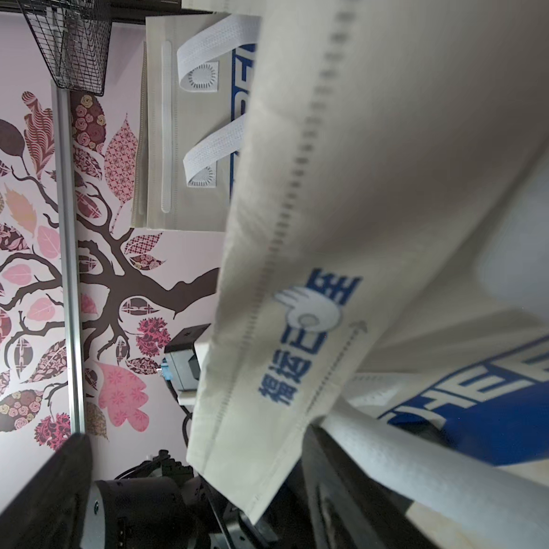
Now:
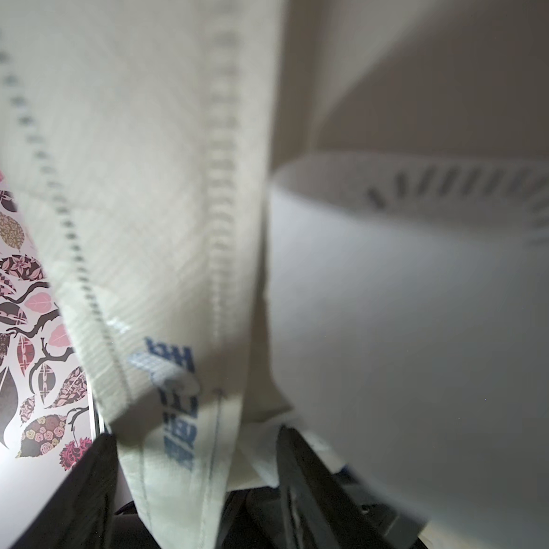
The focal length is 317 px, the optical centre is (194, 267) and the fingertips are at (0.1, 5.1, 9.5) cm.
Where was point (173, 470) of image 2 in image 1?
[260, 407]
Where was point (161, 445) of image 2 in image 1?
[257, 384]
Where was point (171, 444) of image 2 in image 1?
[271, 381]
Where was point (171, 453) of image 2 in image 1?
[267, 390]
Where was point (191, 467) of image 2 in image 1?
[289, 401]
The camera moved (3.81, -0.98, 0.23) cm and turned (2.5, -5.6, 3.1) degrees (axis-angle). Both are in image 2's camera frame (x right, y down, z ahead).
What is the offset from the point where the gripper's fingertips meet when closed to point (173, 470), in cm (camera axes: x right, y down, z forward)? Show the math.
In image 1: (260, 407)
Lens distortion: small
With the camera's turn undone = (260, 407) rotated by (-2.5, 5.6, -3.1) degrees = (303, 423)
Parallax in x = 303 - 173 = 130 px
Pixels from centre = 303 - 194 = 109 px
Depth = (focal length * move right - pixels from centre * move ahead) / parallax = (317 * 3.81 - 109 * 0.23) / 130 = (1207.77 - 25.07) / 130 = 1182.7 / 130 = 9.1 cm
Right of the camera ≈ -0.6 cm
Down from the camera ≈ 5.4 cm
Offset = (right, down, depth) - fingertips = (-0.6, 5.4, 9.1) - (0.1, 5.1, 9.5) = (-0.7, 0.3, -0.4) cm
Between the fingers? yes
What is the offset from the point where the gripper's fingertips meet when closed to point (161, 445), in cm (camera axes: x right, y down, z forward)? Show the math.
In image 1: (257, 384)
Lens distortion: small
With the camera's turn undone = (257, 384) rotated by (-2.5, 5.6, -3.1) degrees = (298, 399)
Parallax in x = 298 - 161 = 137 px
Pixels from centre = 298 - 194 = 104 px
Depth = (focal length * move right - pixels from centre * move ahead) / parallax = (317 * 3.81 - 104 * 0.23) / 137 = (1207.77 - 23.92) / 137 = 1183.85 / 137 = 8.6 cm
Right of the camera ≈ -0.9 cm
Down from the camera ≈ 4.6 cm
Offset = (right, down, depth) - fingertips = (-0.9, 4.6, 8.6) - (0.1, 5.1, 9.5) = (-1.0, -0.5, -0.9) cm
Between the fingers? yes
